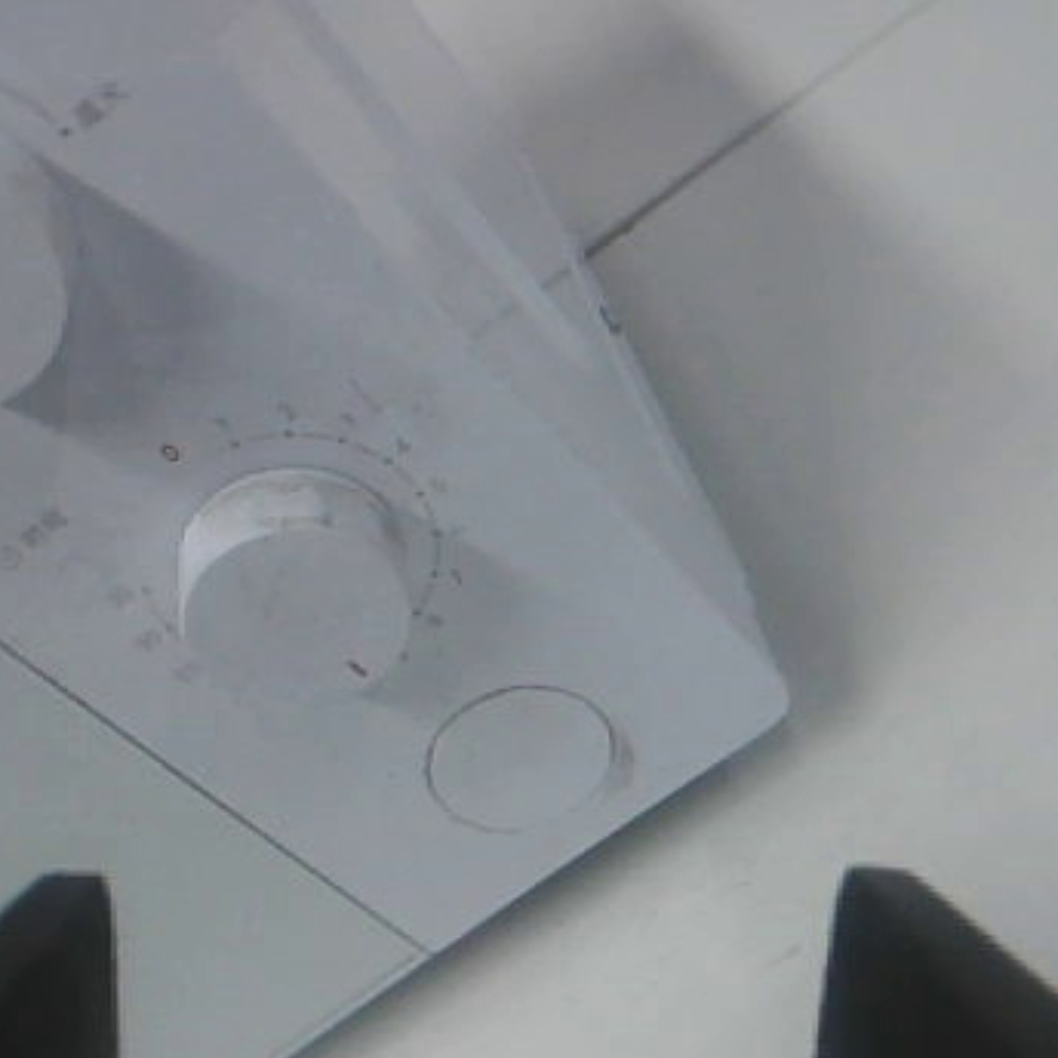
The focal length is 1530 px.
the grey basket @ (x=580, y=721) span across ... grey basket not found
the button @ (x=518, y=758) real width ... 3.6 cm
